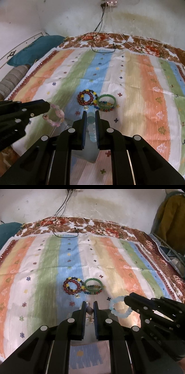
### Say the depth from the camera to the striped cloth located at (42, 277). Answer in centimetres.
33.2

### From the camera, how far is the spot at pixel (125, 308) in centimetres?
32.3

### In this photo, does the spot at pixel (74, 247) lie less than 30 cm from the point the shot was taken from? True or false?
False.

